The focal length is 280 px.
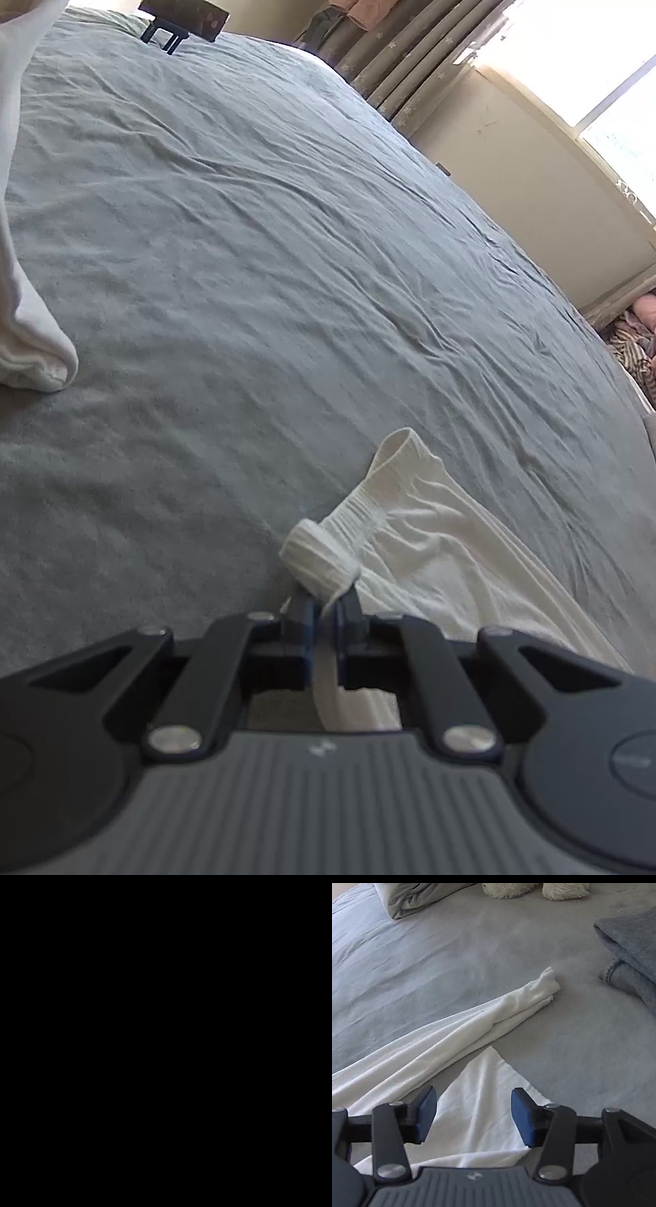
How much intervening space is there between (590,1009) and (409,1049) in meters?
0.178

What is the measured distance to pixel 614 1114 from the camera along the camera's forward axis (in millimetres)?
92

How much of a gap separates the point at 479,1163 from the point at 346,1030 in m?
0.252

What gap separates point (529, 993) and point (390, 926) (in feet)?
1.302

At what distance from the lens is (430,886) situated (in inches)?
19.71

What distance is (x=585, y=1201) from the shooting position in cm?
5.2

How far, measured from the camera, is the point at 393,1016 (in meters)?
0.311

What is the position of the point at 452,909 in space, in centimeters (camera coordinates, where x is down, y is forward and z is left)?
(-24.4, 45.0, 7.1)

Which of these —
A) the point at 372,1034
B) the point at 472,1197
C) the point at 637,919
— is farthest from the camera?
the point at 372,1034

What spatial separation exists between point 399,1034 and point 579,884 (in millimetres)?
331

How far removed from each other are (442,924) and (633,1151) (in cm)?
44.2

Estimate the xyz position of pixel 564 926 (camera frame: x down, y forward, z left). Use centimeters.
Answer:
(-15.0, 32.3, -9.3)

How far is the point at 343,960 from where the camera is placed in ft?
1.554

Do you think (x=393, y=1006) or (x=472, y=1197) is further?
(x=393, y=1006)

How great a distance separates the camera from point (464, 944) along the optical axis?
36.1 centimetres

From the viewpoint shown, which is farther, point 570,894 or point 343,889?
point 343,889

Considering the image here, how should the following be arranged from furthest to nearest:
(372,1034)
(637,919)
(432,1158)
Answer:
(372,1034) > (637,919) > (432,1158)

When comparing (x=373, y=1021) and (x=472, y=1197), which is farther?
(x=373, y=1021)

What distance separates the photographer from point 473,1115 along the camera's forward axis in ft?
0.693

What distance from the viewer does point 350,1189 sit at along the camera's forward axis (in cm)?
5.0

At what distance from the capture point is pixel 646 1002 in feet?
0.692

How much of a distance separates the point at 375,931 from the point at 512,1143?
0.518 meters

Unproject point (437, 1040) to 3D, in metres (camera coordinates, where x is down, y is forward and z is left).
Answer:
(-0.005, 0.265, 0.055)
